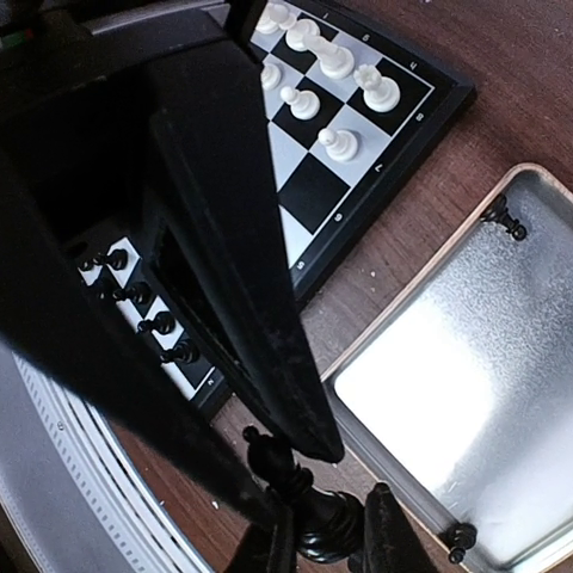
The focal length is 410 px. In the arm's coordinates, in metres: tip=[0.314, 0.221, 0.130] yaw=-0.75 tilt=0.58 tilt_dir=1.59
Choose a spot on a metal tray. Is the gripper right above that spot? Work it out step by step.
Metal tray: pixel (475, 394)
Going straight down, the gripper lands at: (330, 500)
Offset right in the picture ≈ 0.025 m
Offset up in the picture ≈ -0.002 m
Picture right, in the arm's axes = (cos(yaw), sin(yaw)) = (cos(-0.75), sin(-0.75)) = (0.732, -0.682)
Picture up, in the arm's axes = (-sin(yaw), cos(yaw)) = (0.682, 0.732)
Move = offset right × picture right + offset up × picture up = 0.025 × (0.732, -0.682) + (-0.002) × (0.682, 0.732) = (0.017, -0.019) m
New position = tip + move = (0.314, 0.221) + (0.017, -0.019) = (0.331, 0.202) m
Length of the move = √(0.017² + (-0.019)²) = 0.025 m
Lined up (within 0.02 m)? 0.025 ≥ 0.02, so no
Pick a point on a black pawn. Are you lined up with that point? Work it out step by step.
Black pawn: pixel (162, 322)
Going straight down, the gripper lands at: (330, 500)
Offset right in the picture ≈ -0.160 m
Offset up in the picture ≈ 0.030 m
Picture right, in the arm's axes = (cos(yaw), sin(yaw)) = (cos(-0.75), sin(-0.75)) = (0.732, -0.682)
Picture up, in the arm's axes = (-sin(yaw), cos(yaw)) = (0.682, 0.732)
Move = offset right × picture right + offset up × picture up = -0.160 × (0.732, -0.682) + 0.030 × (0.682, 0.732) = (-0.097, 0.131) m
New position = tip + move = (0.314, 0.221) + (-0.097, 0.131) = (0.217, 0.352) m
Length of the move = √((-0.097)² + 0.131²) = 0.163 m
Lined up (within 0.02 m)? 0.163 ≥ 0.02, so no
